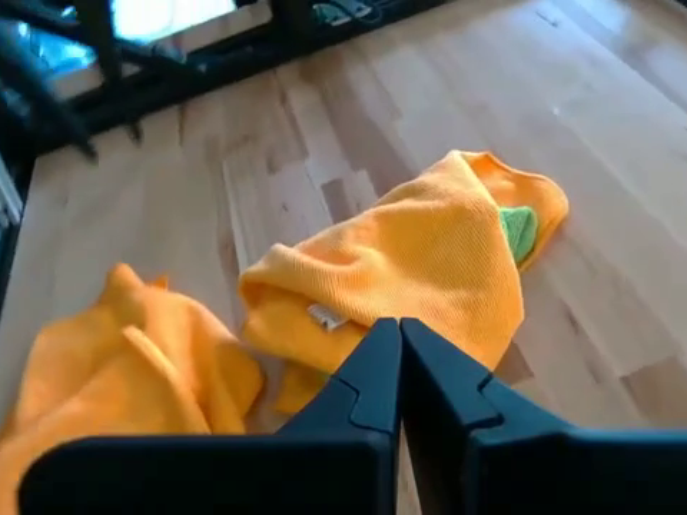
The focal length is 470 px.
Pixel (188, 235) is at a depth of 435 mm.
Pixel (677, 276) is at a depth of 301 mm.
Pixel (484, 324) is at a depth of 273 mm.
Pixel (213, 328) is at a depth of 349 mm.
